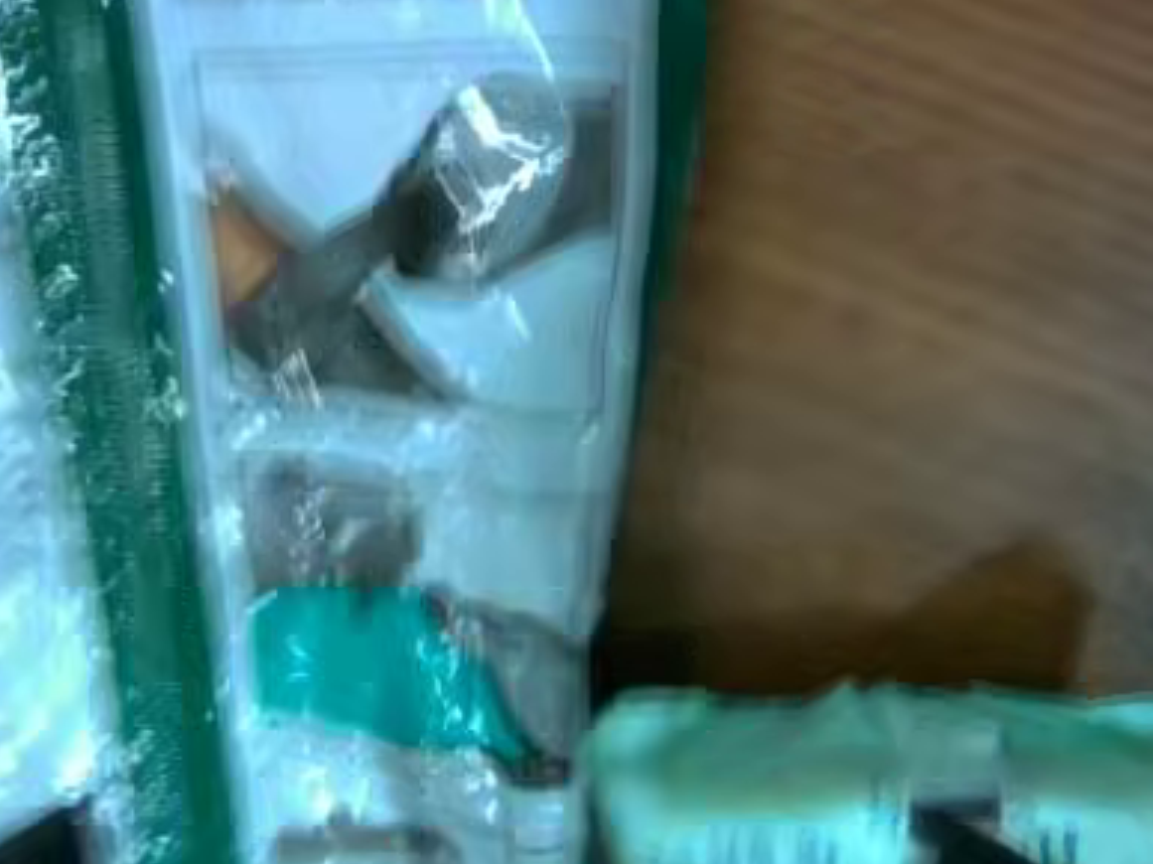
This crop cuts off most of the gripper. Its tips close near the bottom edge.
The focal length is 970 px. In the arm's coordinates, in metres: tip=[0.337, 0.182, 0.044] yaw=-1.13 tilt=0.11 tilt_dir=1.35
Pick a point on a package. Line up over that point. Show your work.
Package: at (758, 791)
Spot straight below the gripper: (529, 670)
Offset right in the picture ≈ 0.031 m
Offset up in the picture ≈ -0.014 m
Picture right, in the arm's axes = (cos(yaw), sin(yaw)) = (cos(-1.13), sin(-1.13)) = (0.427, -0.904)
Picture up, in the arm's axes = (-sin(yaw), cos(yaw)) = (0.904, 0.427)
Move = offset right × picture right + offset up × picture up = 0.031 × (0.427, -0.904) + (-0.014) × (0.904, 0.427) = (0.001, -0.034) m
Goal = tip + move = (0.337, 0.182) + (0.001, -0.034) = (0.338, 0.148) m
Distance to move = √(0.001² + (-0.034)²) = 0.034 m
Lined up to begin with (within 0.02 m)? 0.034 ≥ 0.02, so no
